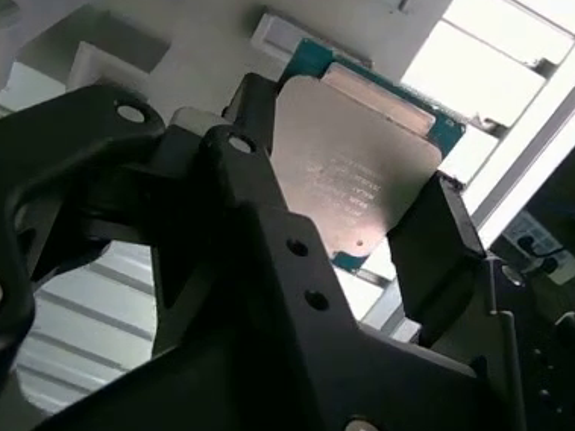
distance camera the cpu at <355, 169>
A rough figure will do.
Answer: 144 mm
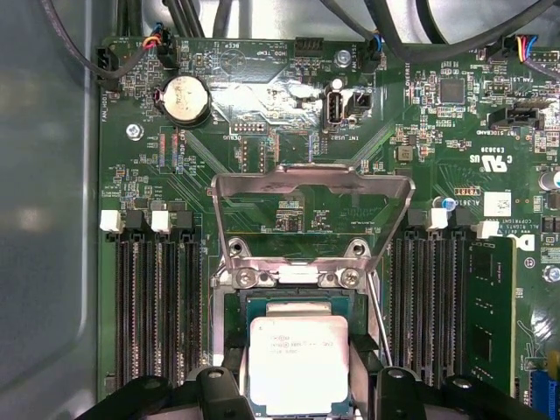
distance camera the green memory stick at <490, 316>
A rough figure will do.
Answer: 140 mm
